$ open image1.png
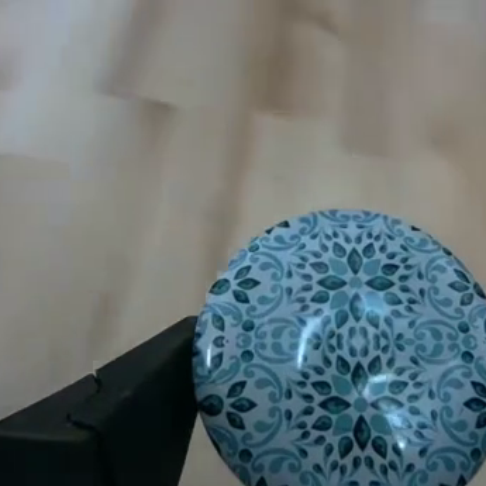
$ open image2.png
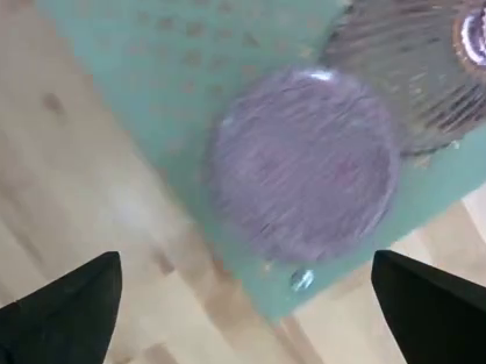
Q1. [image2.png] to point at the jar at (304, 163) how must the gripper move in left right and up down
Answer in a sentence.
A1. Shift 1.6 cm to the right and 2.7 cm up.

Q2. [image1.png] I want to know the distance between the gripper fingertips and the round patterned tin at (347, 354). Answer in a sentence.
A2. The gap is 2.8 cm.

